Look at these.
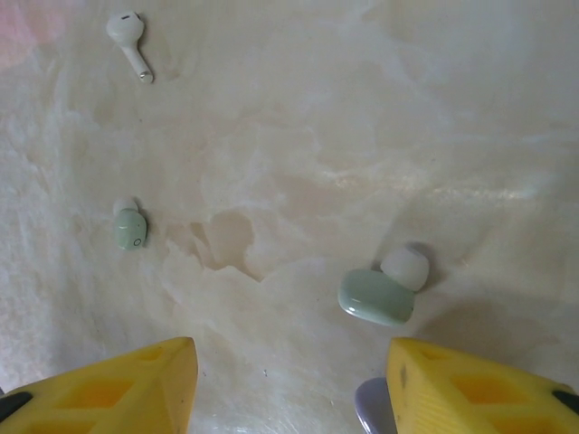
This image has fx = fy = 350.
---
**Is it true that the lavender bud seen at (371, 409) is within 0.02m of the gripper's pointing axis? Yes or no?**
no

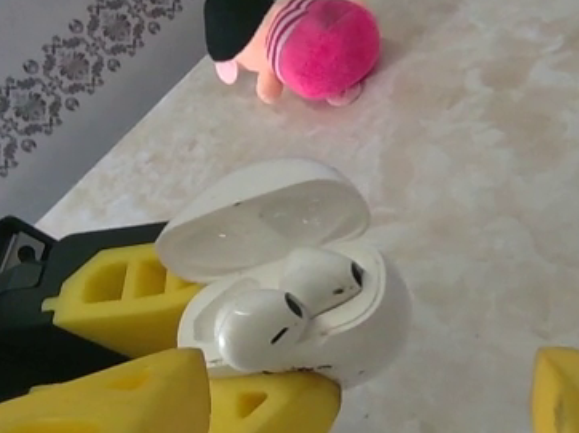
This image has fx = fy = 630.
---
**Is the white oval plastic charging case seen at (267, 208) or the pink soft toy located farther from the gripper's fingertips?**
the pink soft toy

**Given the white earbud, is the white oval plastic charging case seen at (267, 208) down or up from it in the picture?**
up

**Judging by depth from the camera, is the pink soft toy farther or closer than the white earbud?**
farther

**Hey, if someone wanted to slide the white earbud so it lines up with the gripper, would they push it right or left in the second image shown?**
right

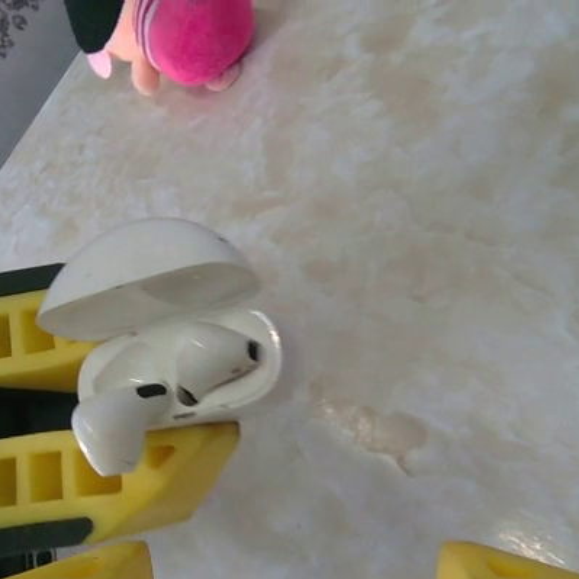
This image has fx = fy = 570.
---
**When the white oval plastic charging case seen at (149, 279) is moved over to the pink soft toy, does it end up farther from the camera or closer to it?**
farther

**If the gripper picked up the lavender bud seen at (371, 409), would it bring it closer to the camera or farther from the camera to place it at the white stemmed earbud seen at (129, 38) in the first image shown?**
farther

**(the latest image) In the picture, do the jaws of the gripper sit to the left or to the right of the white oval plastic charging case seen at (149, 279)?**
right

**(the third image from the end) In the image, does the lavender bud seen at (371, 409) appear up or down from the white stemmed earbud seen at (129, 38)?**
down

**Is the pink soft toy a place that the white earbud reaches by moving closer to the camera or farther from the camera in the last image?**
farther

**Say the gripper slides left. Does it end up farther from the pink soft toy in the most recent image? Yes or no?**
no

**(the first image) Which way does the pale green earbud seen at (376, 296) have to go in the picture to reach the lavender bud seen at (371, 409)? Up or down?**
down

